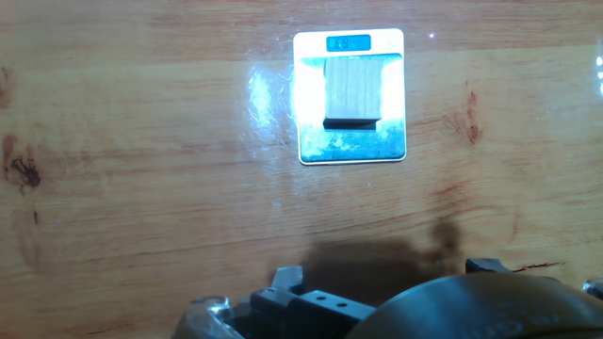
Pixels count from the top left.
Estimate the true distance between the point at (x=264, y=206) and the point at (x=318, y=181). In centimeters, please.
roughly 6 centimeters
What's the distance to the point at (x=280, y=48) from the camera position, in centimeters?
Its depth is about 42 centimeters.
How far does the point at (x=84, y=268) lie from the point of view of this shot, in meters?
0.43 meters from the camera.
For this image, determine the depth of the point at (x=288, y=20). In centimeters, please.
Maybe 42 centimeters.
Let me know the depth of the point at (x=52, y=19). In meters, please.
It's 0.42 meters away.
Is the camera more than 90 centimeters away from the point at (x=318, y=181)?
nope
